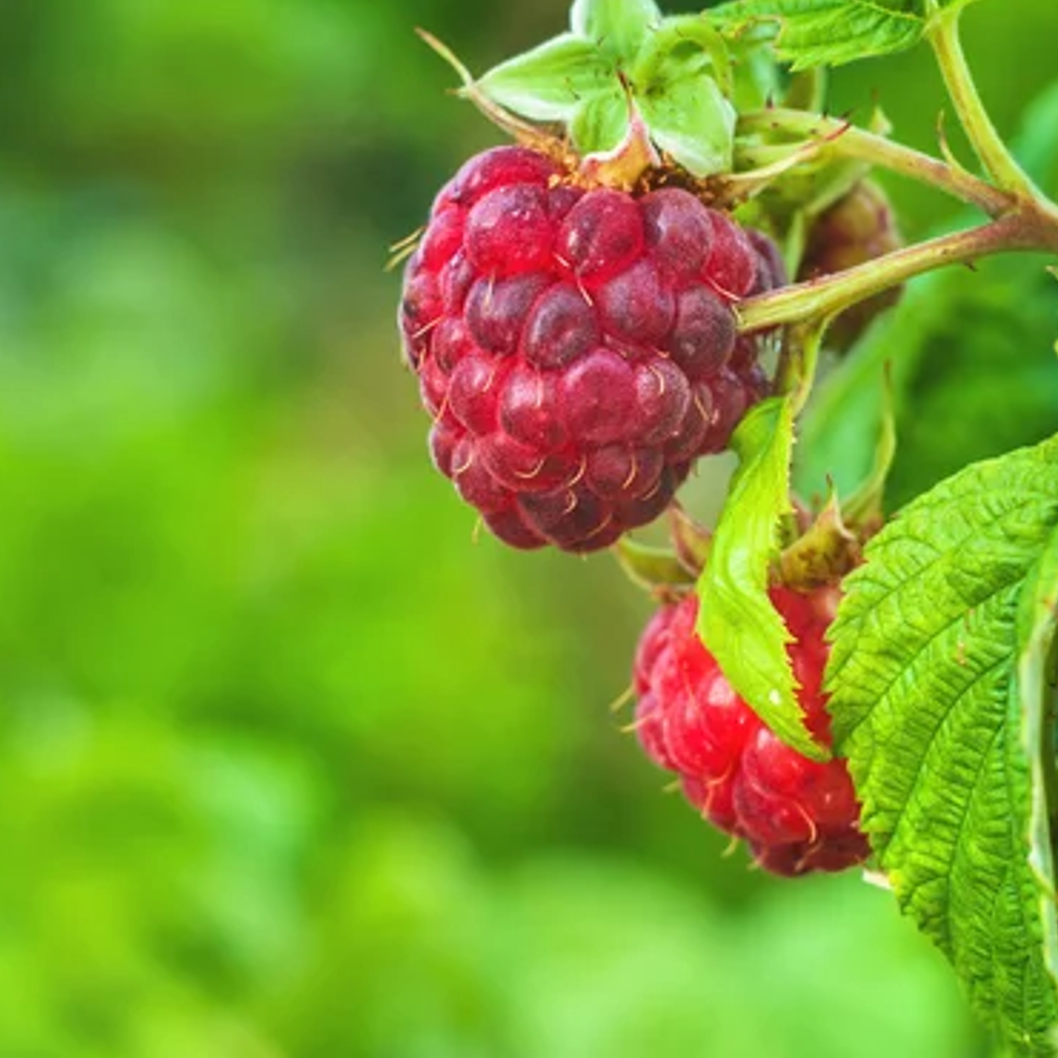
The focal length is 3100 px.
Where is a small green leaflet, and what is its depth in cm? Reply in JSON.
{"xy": [747, 579], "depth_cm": 16.3}
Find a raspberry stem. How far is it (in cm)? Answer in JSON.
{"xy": [902, 270], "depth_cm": 16.2}
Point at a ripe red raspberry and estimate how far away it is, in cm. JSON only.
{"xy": [576, 344], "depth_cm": 16.7}
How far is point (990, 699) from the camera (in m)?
0.157
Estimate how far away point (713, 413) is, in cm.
16.7
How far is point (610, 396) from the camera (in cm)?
16.5
